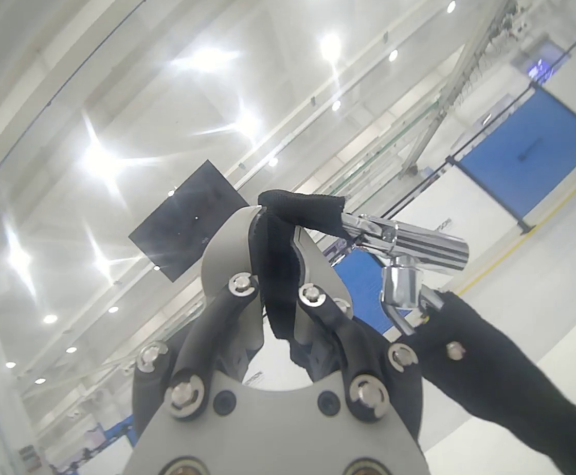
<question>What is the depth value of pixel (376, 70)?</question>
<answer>The distance from the camera to pixel (376, 70) is 480.0 cm.</answer>
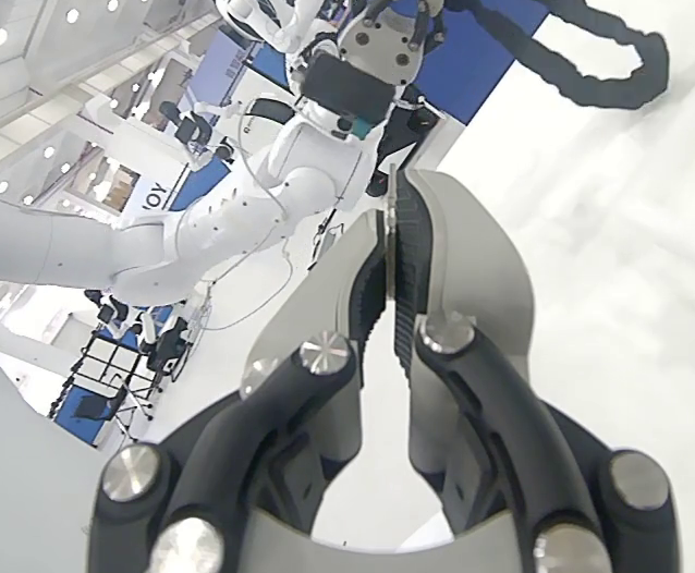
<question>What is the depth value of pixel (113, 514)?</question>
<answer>The distance from the camera to pixel (113, 514) is 7.0 cm.</answer>
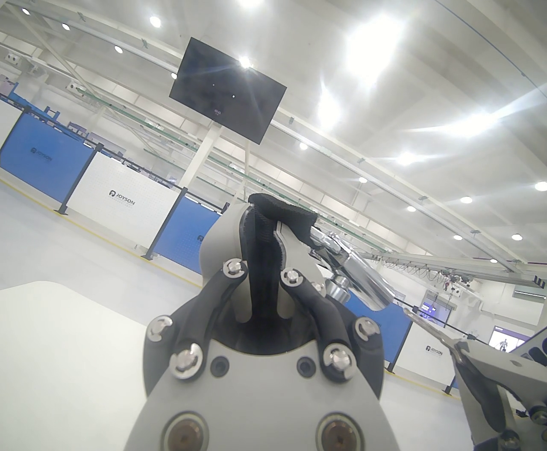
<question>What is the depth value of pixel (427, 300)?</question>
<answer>The distance from the camera to pixel (427, 300) is 600.8 cm.</answer>
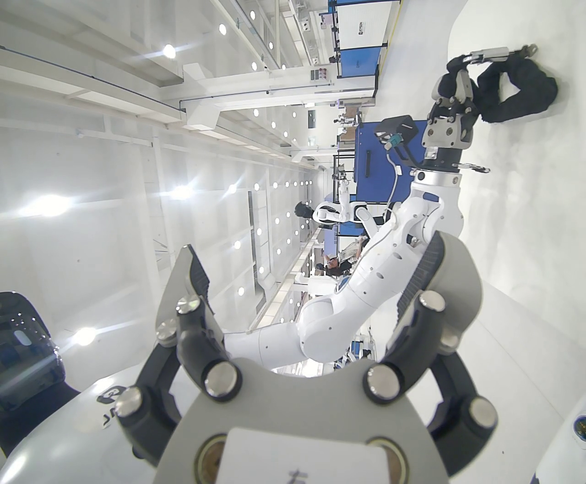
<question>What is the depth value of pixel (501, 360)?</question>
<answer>The distance from the camera to pixel (501, 360) is 30.7 cm.</answer>
